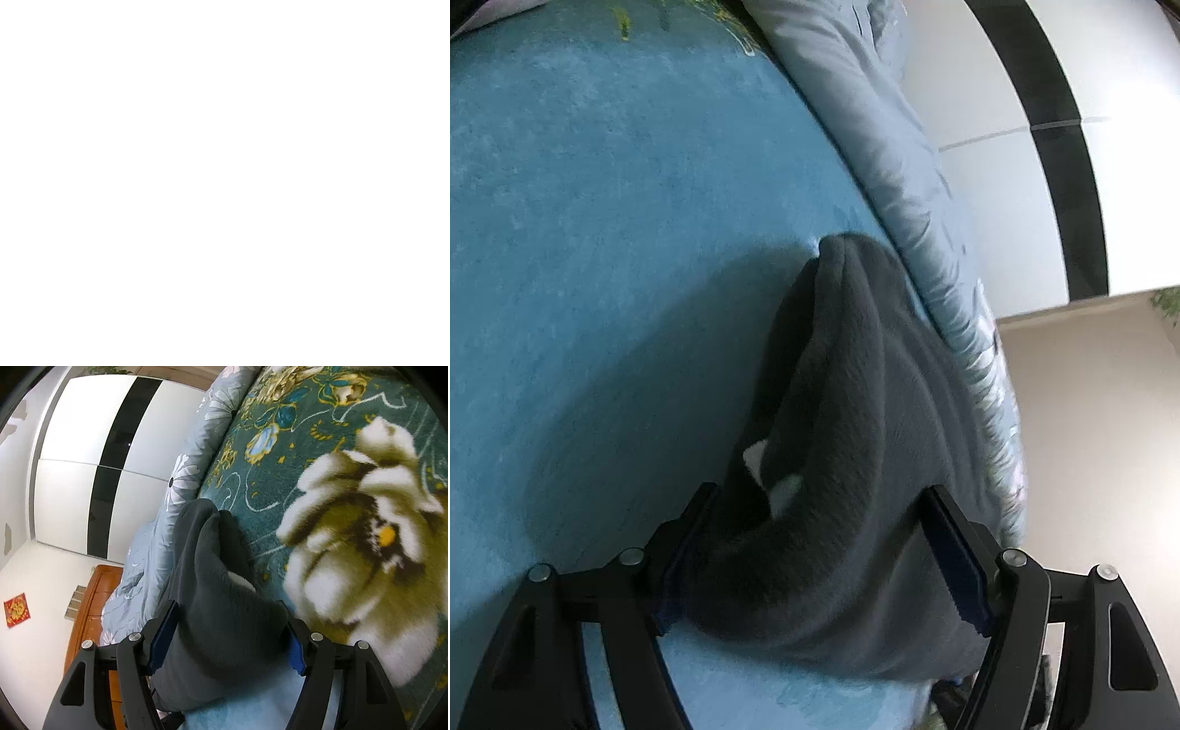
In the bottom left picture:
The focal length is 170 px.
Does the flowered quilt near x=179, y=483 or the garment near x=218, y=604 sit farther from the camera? The flowered quilt
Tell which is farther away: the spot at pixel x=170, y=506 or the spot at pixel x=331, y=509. The spot at pixel x=170, y=506
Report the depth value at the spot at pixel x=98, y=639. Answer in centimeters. ~85.9 centimeters
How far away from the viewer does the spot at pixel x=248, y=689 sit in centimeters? ~10.5 centimeters
